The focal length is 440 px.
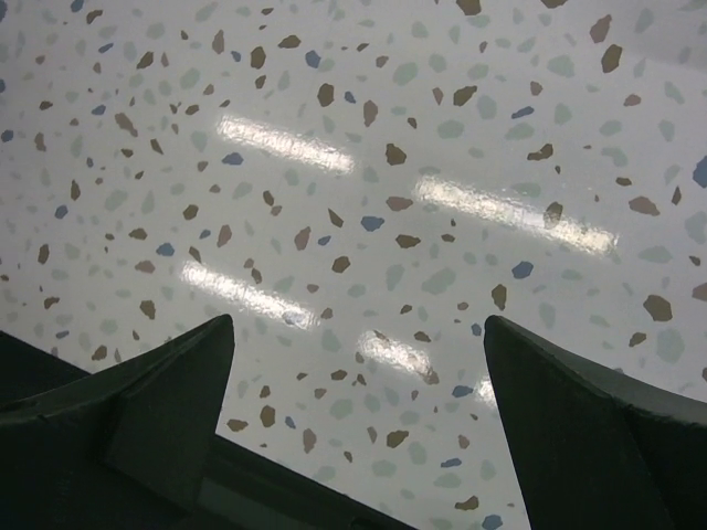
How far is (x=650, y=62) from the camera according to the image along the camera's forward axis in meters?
0.305

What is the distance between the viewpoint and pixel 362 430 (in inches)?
13.95

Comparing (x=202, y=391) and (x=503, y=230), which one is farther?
(x=503, y=230)

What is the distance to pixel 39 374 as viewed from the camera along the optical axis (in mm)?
420

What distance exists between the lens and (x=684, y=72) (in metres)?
0.300

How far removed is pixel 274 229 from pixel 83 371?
0.236 metres

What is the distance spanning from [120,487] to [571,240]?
0.317 meters

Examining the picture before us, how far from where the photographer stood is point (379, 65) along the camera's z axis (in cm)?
34.6

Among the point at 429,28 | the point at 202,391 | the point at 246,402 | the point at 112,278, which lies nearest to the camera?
the point at 202,391

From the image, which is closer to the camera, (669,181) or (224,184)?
(669,181)

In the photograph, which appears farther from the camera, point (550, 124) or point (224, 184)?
point (224, 184)

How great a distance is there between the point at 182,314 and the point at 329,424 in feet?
0.534

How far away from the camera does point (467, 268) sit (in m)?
0.335

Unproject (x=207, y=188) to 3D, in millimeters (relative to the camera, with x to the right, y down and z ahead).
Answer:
(-136, -73, 381)

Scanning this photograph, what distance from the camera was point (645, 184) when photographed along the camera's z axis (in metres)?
0.307

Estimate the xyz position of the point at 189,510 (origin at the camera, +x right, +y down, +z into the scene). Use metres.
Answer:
(-0.045, 0.062, 0.112)

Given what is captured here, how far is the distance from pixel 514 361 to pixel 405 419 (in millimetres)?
243

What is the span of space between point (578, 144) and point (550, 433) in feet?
0.915

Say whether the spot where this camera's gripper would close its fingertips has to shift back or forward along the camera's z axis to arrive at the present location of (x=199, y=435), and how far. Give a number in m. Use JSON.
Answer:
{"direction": "back", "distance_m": 0.033}

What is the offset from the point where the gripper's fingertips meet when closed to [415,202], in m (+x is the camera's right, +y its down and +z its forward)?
(0.043, -0.072, 0.193)

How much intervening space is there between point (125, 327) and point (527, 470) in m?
0.391

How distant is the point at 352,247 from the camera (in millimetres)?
354

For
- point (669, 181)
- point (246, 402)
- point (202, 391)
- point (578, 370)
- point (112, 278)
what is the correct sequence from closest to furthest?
point (578, 370) → point (202, 391) → point (669, 181) → point (246, 402) → point (112, 278)

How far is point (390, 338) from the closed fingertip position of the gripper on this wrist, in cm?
20.4

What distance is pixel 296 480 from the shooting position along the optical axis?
0.366 m

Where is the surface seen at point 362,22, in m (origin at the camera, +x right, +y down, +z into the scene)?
(0.000, -0.201, 0.348)

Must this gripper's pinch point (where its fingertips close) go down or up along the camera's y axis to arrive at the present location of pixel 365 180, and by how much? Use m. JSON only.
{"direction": "up", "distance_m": 0.091}
